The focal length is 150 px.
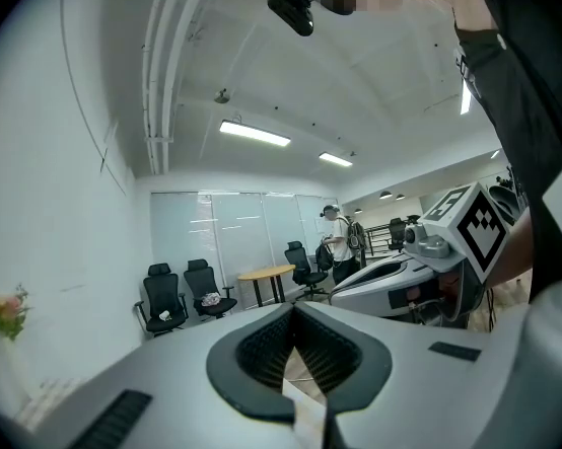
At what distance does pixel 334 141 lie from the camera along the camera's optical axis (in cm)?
367.6

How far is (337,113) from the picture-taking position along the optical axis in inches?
110.28

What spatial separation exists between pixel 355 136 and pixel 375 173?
136.2 centimetres

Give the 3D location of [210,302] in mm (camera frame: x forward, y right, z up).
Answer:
(2005, -1046, -1139)

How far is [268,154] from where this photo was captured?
3573 mm

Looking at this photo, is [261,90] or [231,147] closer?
[261,90]

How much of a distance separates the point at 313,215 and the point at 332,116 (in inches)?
99.31

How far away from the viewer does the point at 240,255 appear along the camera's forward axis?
110.68 inches

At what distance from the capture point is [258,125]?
2.65m

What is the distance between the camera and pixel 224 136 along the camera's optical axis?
2706 mm

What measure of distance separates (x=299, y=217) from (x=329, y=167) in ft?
7.55

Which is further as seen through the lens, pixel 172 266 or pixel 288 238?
pixel 288 238

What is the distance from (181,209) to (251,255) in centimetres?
152.2

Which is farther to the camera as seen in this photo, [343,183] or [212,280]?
[343,183]

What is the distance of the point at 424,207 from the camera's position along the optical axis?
16.748 ft

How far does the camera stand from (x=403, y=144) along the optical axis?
3424mm

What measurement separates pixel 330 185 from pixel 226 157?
3.49 meters

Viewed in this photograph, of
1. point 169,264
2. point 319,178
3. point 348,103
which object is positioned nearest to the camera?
point 169,264

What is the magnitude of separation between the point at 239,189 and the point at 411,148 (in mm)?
4744

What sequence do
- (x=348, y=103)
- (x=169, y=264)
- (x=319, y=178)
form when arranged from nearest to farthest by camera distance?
1. (x=169, y=264)
2. (x=348, y=103)
3. (x=319, y=178)

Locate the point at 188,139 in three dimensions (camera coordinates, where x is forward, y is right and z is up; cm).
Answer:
(255.2, -181.1, 166.3)

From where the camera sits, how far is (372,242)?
4.72 meters

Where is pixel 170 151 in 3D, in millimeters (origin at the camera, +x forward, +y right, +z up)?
(2368, -2027, 1351)
